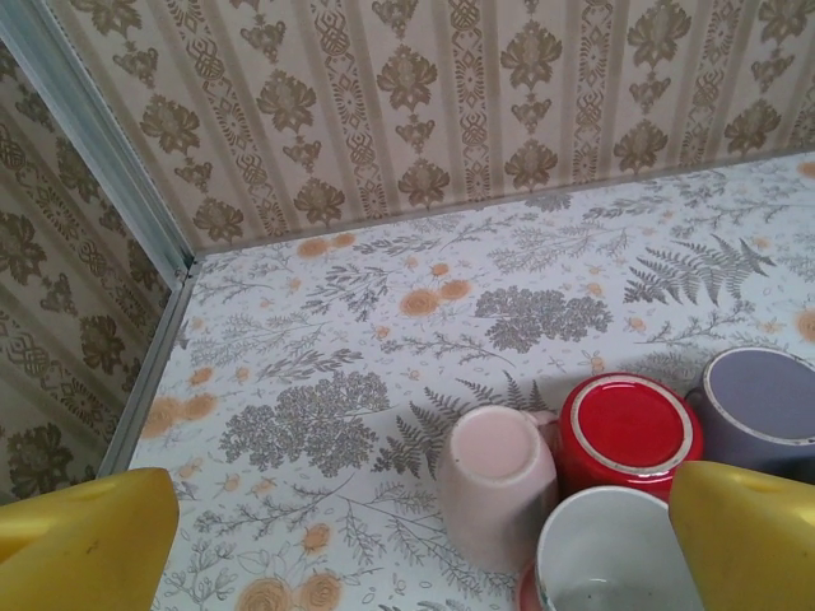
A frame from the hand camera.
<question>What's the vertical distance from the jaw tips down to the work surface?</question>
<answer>27.7cm</answer>
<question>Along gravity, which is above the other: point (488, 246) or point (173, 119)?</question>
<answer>Point (173, 119)</answer>
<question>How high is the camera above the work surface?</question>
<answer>36.6cm</answer>
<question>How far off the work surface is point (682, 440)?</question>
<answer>8.5cm</answer>
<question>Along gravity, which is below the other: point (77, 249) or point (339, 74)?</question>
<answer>Point (77, 249)</answer>
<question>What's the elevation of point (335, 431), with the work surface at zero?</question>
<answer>0.0cm</answer>
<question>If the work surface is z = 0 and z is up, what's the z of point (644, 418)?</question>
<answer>8.4cm</answer>
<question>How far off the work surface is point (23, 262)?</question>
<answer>13.6cm</answer>
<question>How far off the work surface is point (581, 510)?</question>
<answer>10.0cm</answer>
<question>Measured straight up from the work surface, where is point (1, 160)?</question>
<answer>20.7cm</answer>
